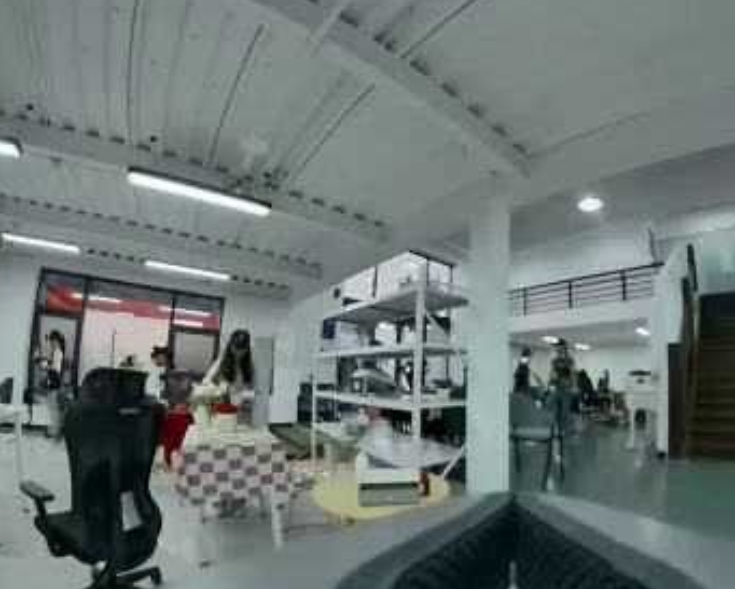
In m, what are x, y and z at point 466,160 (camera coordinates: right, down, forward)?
(0.726, -1.093, 2.472)

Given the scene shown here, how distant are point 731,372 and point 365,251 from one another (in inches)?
208.73

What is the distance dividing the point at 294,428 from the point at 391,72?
19.147 ft

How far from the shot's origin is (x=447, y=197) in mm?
3006

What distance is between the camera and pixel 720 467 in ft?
4.822

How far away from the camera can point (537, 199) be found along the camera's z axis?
2.251 meters

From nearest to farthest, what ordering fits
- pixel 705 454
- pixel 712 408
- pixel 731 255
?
pixel 705 454
pixel 712 408
pixel 731 255

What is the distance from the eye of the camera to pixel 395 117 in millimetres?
2175

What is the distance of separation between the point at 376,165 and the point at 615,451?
397.2 cm

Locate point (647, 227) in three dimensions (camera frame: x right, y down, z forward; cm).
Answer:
(657.0, -191.0, 589.6)

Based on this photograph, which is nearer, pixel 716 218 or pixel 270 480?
pixel 270 480

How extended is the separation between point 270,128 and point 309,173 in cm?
60.0

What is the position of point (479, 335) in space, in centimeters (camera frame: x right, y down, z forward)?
(80.6, 29.9, 228.7)

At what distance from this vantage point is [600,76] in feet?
4.501

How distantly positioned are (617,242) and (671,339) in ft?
16.894

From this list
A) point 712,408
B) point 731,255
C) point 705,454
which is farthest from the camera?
point 731,255

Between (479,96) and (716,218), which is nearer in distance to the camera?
(479,96)

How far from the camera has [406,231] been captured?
3.540 metres

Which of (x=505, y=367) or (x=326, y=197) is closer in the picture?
(x=505, y=367)

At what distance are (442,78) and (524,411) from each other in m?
2.387

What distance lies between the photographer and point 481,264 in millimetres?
2429

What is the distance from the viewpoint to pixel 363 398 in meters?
2.747

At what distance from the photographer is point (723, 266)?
455.9cm
